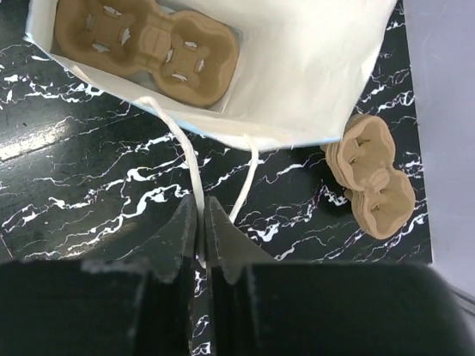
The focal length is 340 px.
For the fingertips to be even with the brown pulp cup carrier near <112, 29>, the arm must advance 27.1 centimeters.
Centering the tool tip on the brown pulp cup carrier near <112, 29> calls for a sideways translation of 10.0 centimeters to the left.
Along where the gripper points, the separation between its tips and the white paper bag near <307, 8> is 17.8 centimeters.
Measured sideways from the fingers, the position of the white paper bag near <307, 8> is 8.5 centimeters to the right.
